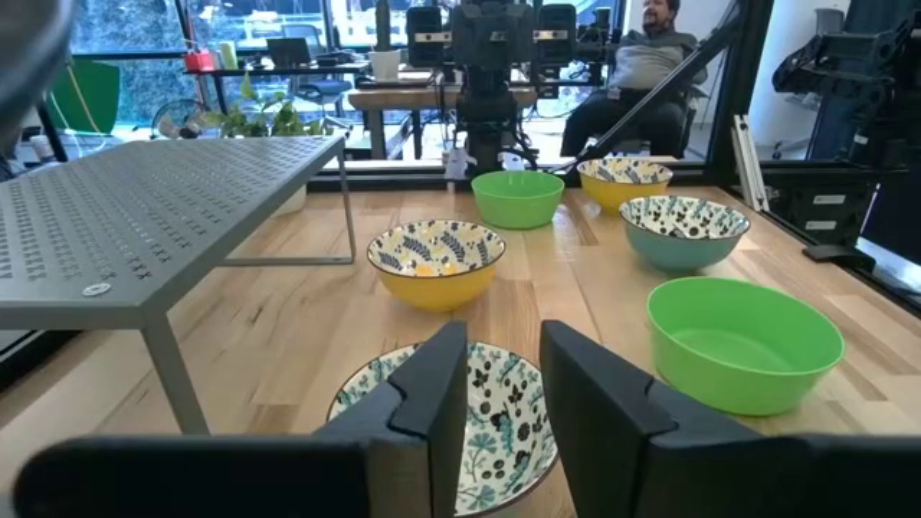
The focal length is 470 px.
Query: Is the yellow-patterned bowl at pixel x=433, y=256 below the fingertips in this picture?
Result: No.
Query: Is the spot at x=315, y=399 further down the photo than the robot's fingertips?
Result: Yes.
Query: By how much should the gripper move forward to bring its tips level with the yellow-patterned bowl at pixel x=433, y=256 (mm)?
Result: The forward offset of the yellow-patterned bowl at pixel x=433, y=256 from the gripper's fingertips along the gripper's pointing direction is 342 millimetres.
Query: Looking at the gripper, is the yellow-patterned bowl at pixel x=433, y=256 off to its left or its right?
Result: To center on the yellow-patterned bowl at pixel x=433, y=256, the arm must translate left.
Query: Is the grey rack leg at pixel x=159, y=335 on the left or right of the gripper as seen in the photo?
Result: In this image, the grey rack leg at pixel x=159, y=335 sits on the gripper's left.
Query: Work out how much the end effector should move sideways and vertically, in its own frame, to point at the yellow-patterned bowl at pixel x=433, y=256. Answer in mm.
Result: Aligning the claw with the yellow-patterned bowl at pixel x=433, y=256 in the tool frame takes 41 millimetres to the left and 97 millimetres down.
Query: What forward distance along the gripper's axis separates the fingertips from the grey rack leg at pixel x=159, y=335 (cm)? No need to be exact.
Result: Looking down the gripper's axis, the fingertips are behind the grey rack leg at pixel x=159, y=335 by 7 centimetres.
